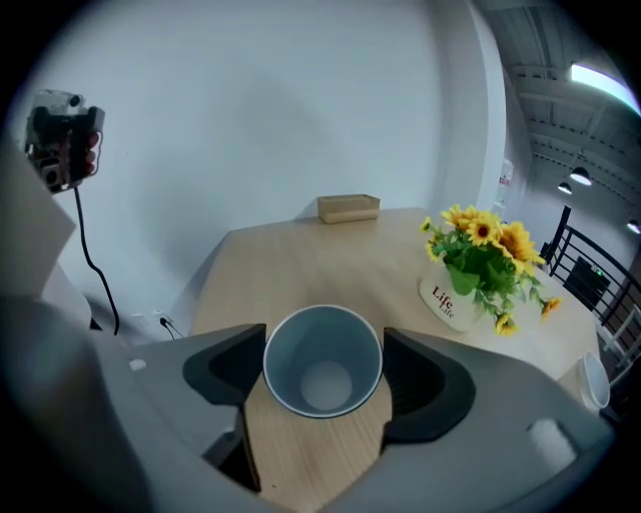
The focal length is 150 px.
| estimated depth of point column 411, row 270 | 32.0 cm |
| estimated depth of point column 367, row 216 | 59.6 cm |
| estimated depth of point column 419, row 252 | 38.1 cm |
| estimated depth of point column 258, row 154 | 46.1 cm |
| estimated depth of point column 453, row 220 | 17.7 cm |
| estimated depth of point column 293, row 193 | 57.7 cm |
